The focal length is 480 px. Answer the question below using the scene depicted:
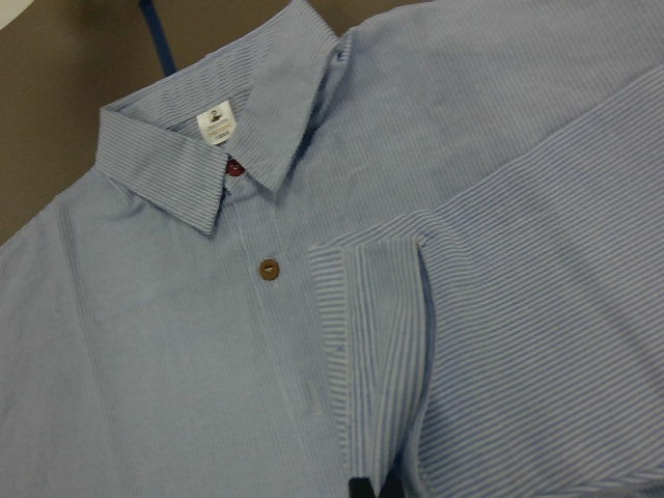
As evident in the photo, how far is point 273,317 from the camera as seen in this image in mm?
296

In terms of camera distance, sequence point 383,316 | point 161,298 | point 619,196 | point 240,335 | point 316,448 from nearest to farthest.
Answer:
point 383,316 < point 619,196 < point 316,448 < point 240,335 < point 161,298

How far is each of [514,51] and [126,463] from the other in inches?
13.80

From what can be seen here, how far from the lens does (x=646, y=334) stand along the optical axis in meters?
0.234

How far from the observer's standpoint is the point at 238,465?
0.288 m

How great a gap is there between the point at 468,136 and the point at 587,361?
0.438ft

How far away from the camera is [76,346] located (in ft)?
1.122

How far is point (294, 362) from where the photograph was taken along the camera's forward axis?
28.8 cm

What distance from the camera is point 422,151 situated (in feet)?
0.913

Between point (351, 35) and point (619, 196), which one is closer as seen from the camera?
point (619, 196)

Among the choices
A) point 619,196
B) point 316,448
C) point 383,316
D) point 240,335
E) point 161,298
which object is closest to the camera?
point 383,316

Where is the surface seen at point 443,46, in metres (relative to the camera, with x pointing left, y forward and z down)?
(-0.064, 0.280, -0.118)

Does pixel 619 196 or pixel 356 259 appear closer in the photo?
pixel 356 259

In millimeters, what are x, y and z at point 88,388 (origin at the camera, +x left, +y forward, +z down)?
(171, 335, 99)

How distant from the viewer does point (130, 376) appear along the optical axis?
0.325 meters

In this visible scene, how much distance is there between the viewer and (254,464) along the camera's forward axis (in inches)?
11.24

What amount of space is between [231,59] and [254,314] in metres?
0.174

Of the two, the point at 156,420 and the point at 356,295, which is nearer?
the point at 356,295

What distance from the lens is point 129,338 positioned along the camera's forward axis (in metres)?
0.329

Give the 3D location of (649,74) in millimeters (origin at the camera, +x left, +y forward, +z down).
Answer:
(-162, 245, -89)

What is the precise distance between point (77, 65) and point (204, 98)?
12.4 cm

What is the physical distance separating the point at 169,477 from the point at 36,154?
26.4 centimetres

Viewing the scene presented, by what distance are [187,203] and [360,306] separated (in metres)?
0.175
